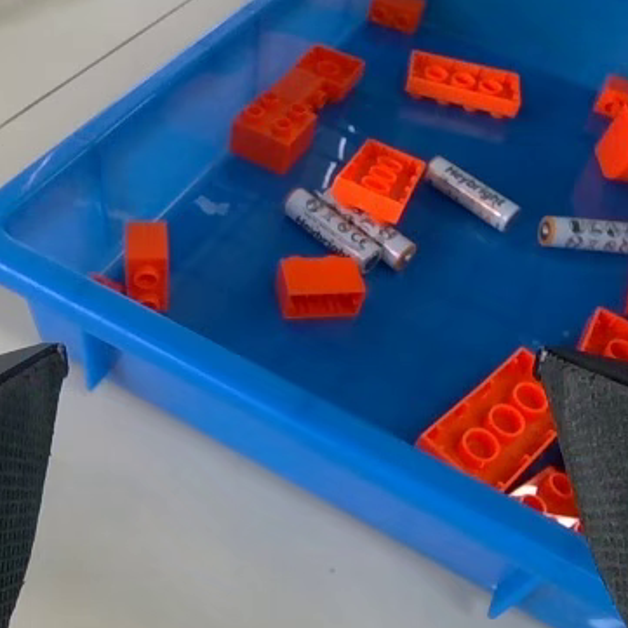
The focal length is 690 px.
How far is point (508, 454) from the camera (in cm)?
22.1
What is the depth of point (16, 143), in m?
0.307
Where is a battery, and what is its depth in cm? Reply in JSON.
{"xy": [446, 178], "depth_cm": 30.8}
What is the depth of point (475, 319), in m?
0.269
